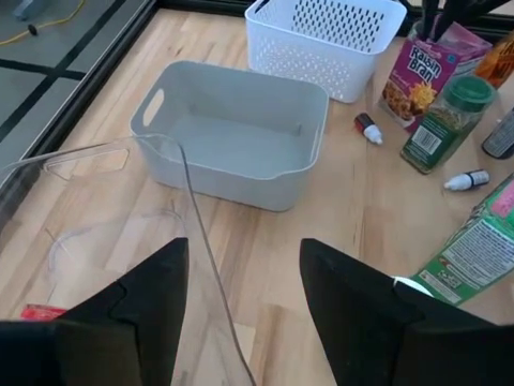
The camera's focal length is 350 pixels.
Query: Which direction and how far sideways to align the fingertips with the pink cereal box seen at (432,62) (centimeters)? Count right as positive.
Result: +23.5
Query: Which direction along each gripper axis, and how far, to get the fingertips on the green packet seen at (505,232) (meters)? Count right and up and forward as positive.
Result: [+0.190, -0.049, +0.118]
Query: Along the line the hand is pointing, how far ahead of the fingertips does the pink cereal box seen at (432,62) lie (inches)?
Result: 12.7
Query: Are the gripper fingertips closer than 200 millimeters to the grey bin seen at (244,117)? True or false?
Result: false
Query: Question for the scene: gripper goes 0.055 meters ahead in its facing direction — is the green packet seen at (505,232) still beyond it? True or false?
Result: true
